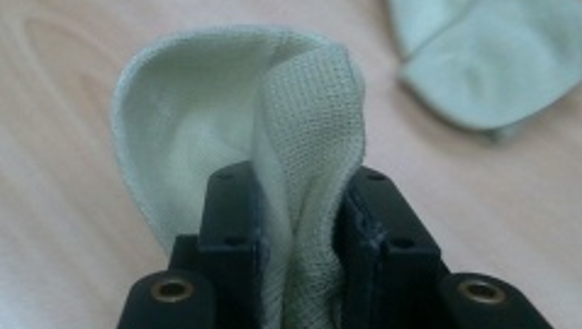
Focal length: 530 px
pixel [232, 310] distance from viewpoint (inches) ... 3
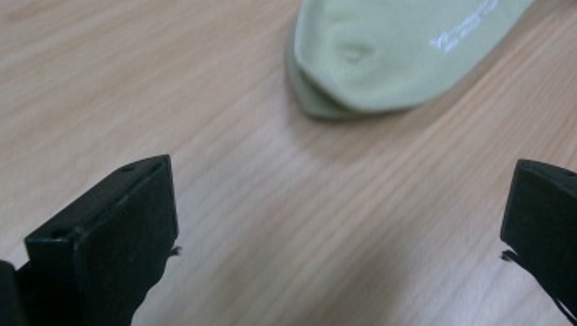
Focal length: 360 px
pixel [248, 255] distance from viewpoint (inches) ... 5
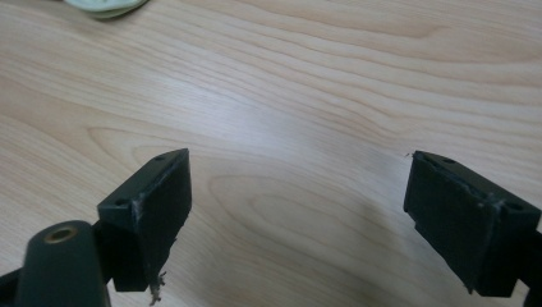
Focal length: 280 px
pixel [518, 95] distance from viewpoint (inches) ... 5
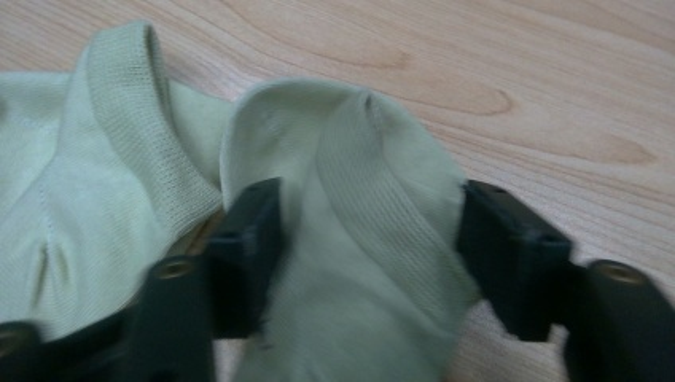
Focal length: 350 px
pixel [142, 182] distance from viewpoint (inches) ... 4
